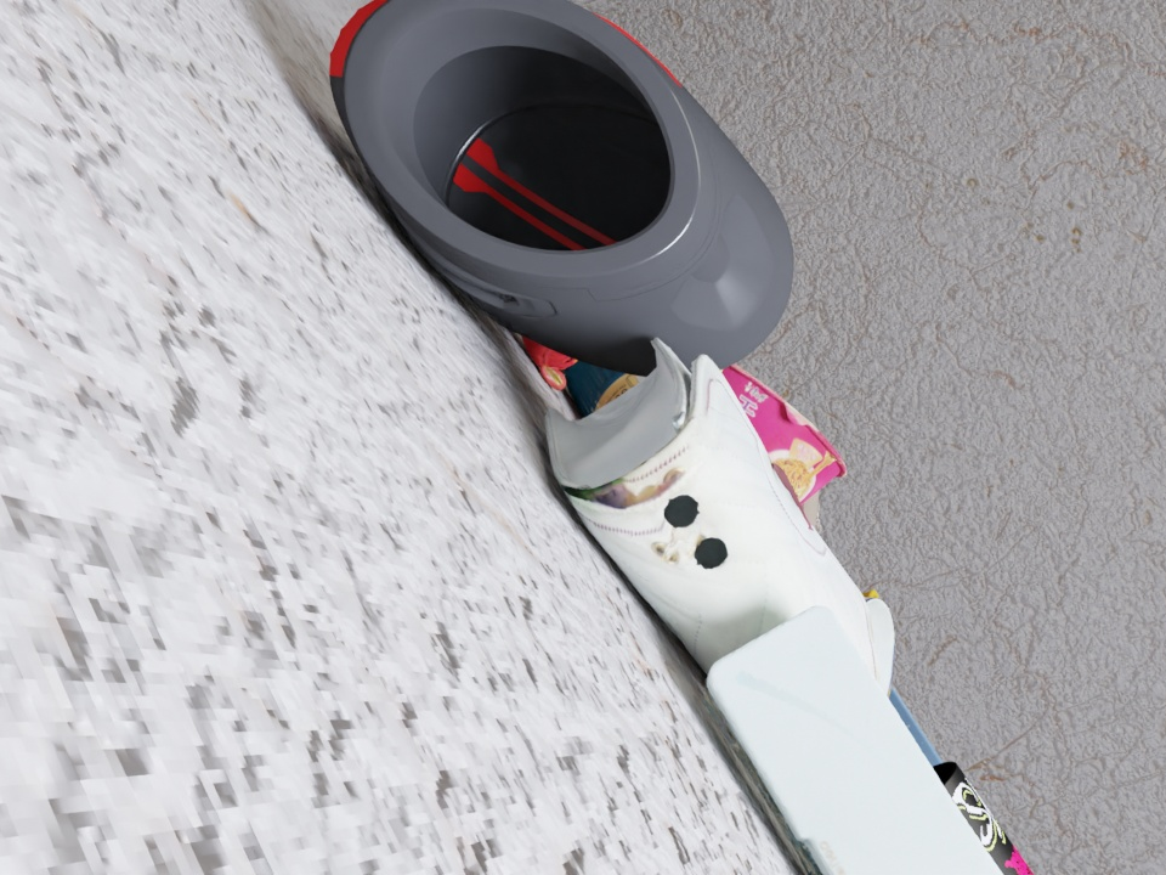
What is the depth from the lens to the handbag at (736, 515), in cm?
58.1
